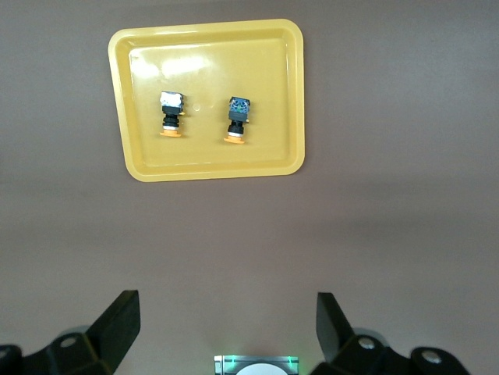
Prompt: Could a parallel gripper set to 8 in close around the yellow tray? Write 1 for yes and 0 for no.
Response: 0

